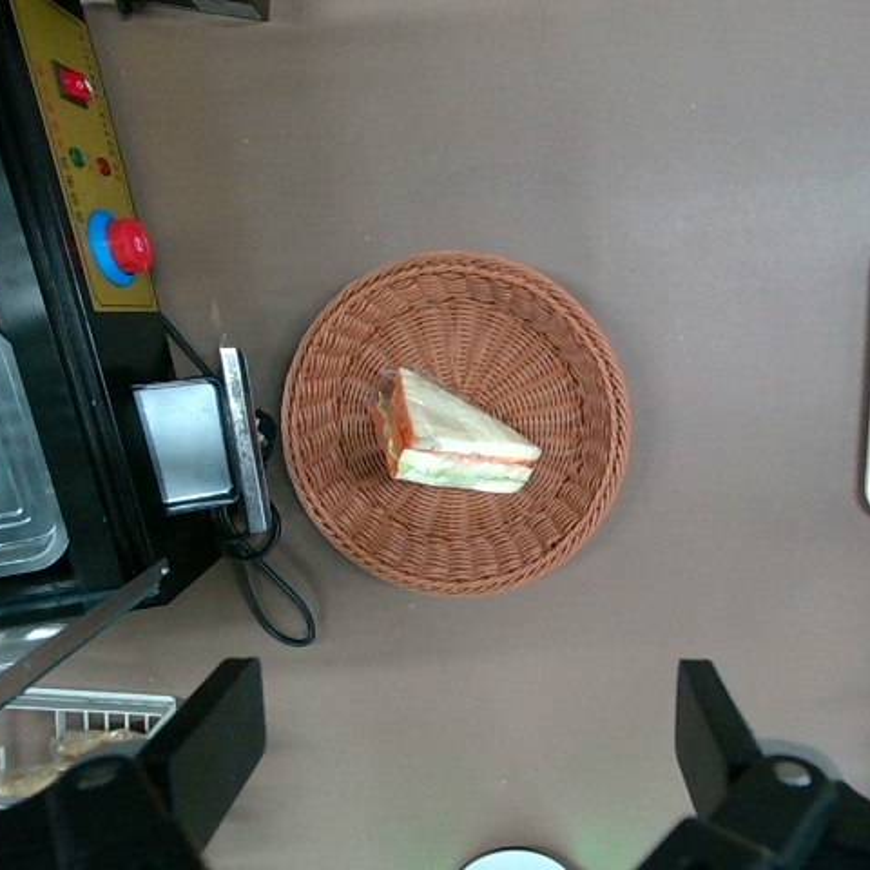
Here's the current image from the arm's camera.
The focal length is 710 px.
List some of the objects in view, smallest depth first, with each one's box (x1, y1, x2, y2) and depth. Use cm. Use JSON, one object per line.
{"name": "wrapped sandwich", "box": [373, 368, 540, 493], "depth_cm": 52.3}
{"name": "round wicker basket", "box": [283, 252, 631, 596], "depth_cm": 61.5}

